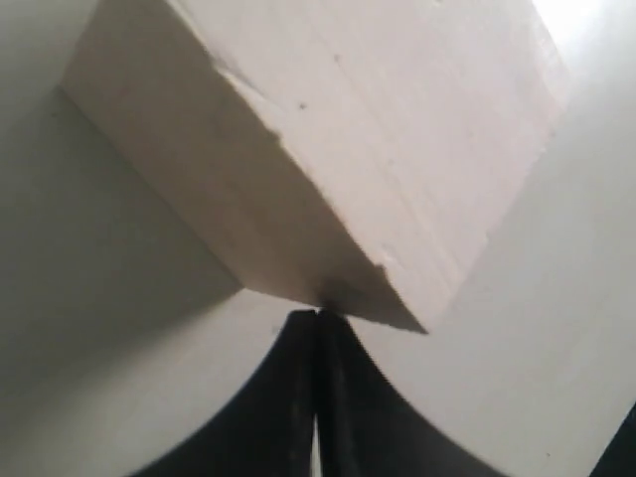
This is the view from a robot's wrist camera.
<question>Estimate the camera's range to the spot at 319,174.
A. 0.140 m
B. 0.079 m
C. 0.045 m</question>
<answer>B</answer>
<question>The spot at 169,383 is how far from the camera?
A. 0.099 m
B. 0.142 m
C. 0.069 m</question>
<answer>B</answer>
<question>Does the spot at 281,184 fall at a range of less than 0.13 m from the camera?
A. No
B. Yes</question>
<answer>B</answer>
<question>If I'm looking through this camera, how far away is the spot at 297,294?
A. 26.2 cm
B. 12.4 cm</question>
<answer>B</answer>
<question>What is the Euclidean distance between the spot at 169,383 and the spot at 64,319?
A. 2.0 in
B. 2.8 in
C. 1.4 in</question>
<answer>C</answer>
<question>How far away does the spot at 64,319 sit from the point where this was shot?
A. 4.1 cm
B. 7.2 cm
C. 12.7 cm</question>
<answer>C</answer>
